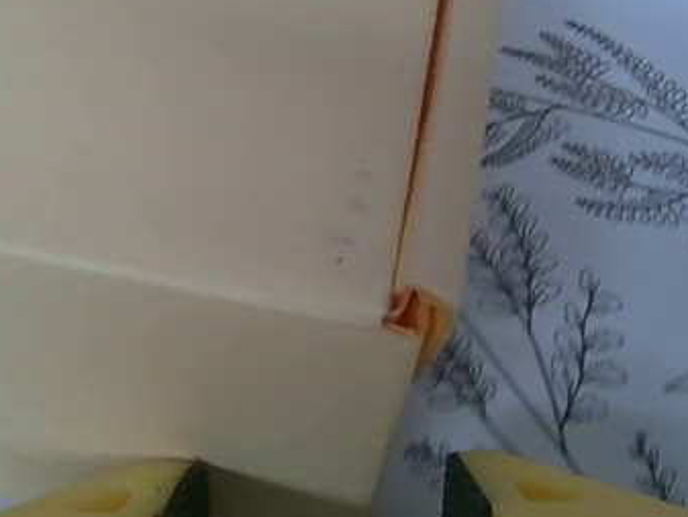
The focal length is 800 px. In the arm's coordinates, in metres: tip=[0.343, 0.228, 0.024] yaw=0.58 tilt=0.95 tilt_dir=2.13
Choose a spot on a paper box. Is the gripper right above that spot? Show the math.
Paper box: at (76, 15)
Spot straight below the gripper: (322, 491)
Offset right in the picture ≈ -0.026 m
Offset up in the picture ≈ 0.042 m
Picture right, in the arm's axes = (cos(yaw), sin(yaw)) = (cos(0.58), sin(0.58)) = (0.836, 0.548)
Picture up, in the arm's axes = (-sin(yaw), cos(yaw)) = (-0.548, 0.836)
Move = offset right · picture right + offset up · picture up = -0.026 · (0.836, 0.548) + 0.042 · (-0.548, 0.836) = (-0.045, 0.021) m
Goal = tip + move = (0.343, 0.228) + (-0.045, 0.021) = (0.298, 0.249) m
Length of the move = √((-0.045)² + 0.021²) = 0.050 m
Lined up (within 0.02 m)? 0.050 ≥ 0.02, so no
